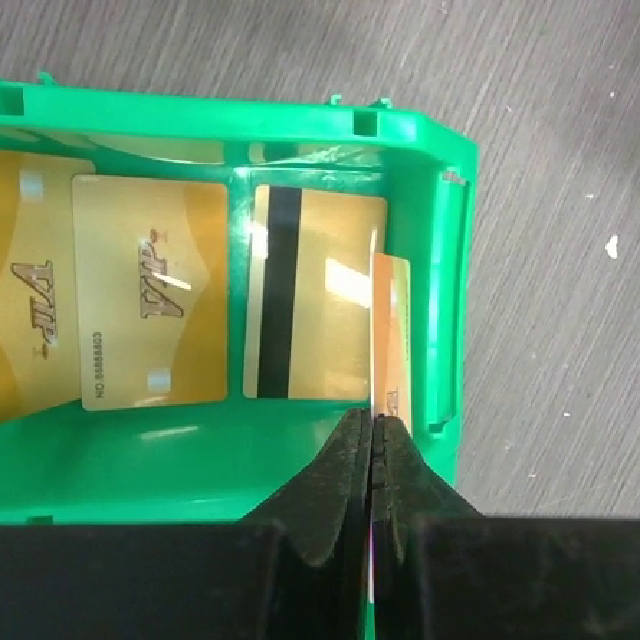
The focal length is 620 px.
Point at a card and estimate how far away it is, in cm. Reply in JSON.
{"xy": [148, 222], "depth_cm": 22.9}
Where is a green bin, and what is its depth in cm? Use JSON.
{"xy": [183, 463], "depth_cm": 20.6}
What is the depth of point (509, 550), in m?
0.034
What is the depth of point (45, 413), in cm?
21.7
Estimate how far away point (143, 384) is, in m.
0.241
